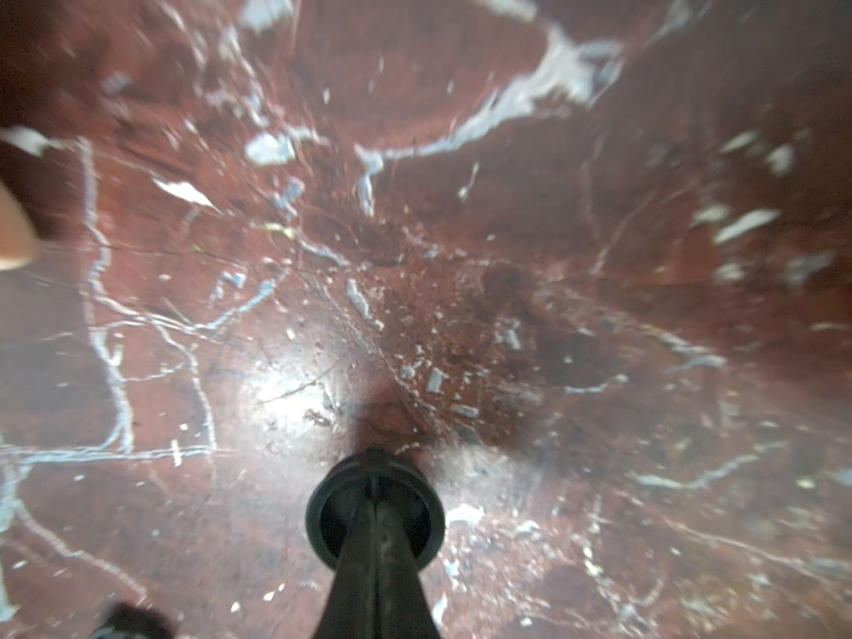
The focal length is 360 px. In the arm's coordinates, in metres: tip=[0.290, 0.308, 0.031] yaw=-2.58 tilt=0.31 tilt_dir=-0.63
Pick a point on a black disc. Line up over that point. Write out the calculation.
Black disc: pixel (316, 514)
Spot straight below the gripper: (382, 475)
Error right in the image ~ -0.016 m
Error up in the image ~ 0.002 m
Image right, in the arm's axes = (cos(yaw), sin(yaw)) = (cos(-2.58), sin(-2.58)) = (-0.846, -0.533)
Image up, in the arm's axes = (-sin(yaw), cos(yaw)) = (0.533, -0.846)
Move = error right * image right + error up * image up = -0.016 * (-0.846, -0.533) + 0.002 * (0.533, -0.846) = (0.015, 0.007) m
New position = tip + move = (0.290, 0.308) + (0.015, 0.007) = (0.305, 0.315) m
Length of the move = sqrt(0.015**2 + 0.007**2) = 0.017 m
Lined up before moving (within 0.02 m)? 0.017 < 0.02, so yes
